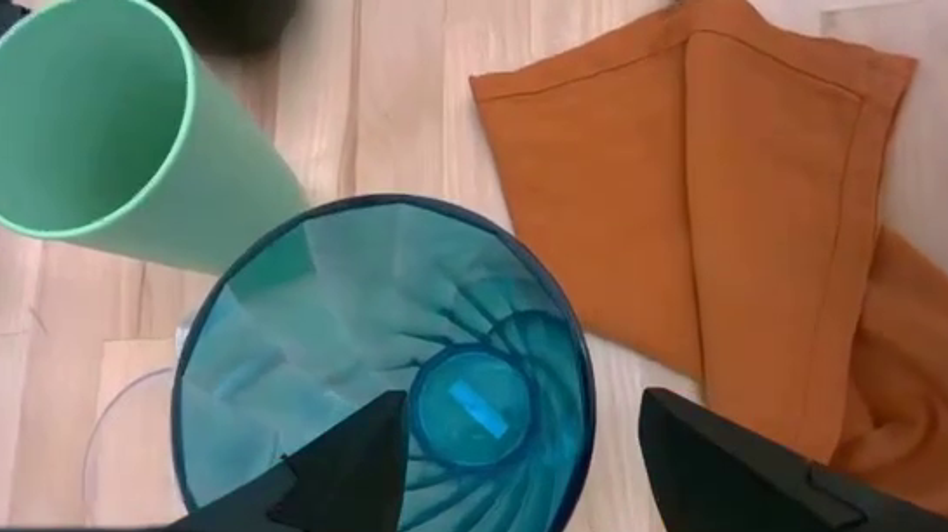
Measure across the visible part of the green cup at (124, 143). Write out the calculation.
Actual size ≈ 8.1 cm
Edges: (11, 231), (214, 75)
Apparent size = √((214 − 11)² + (231 − 75)²) = 256 px
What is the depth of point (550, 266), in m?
0.27
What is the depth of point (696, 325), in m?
0.25
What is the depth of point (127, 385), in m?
0.30
